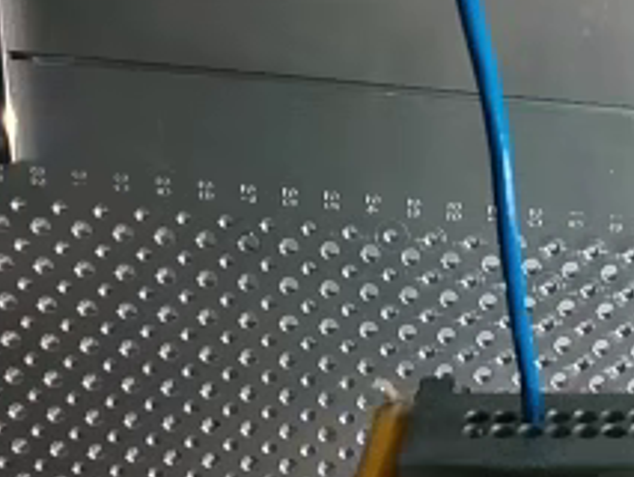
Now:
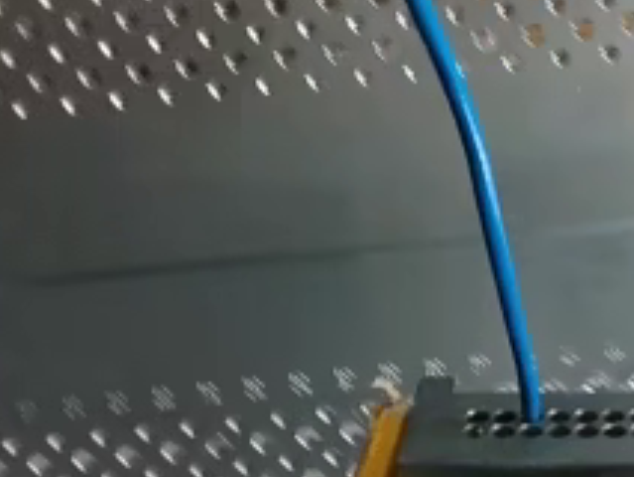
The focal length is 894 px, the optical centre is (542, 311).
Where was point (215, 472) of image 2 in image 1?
[242, 266]
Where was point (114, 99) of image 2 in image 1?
out of view
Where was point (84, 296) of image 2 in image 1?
[149, 82]
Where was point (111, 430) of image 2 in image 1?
[151, 209]
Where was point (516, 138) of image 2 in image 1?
[567, 12]
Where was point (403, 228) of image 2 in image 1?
[450, 75]
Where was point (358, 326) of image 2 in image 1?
[393, 158]
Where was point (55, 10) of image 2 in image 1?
out of view
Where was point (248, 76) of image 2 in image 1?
out of view
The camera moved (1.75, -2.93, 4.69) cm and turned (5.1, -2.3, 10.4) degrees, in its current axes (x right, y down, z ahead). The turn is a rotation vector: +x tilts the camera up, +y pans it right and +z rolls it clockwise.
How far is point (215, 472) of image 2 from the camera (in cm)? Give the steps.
Match in image 1: (242, 266)
Lens distortion: small
Without the rotation = (242, 266) rotated by (-5.1, 2.3, -10.4) degrees = (285, 396)
Disparity in y = 396 - 472 = -76 px
Pixels from centre = 396 - 311 = 85 px
Depth = (focal length · move down - pixels from centre · move ahead) / disparity = (894 · (-2.93) - 85 · 4.69) / (-76) = (-2619.42 - 398.65) / (-76) = -3018.07 / (-76) = 39.7 cm
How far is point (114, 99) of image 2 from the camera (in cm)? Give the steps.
Match in image 1: out of view, so can't triangulate
Depth ≈ 36.6 cm
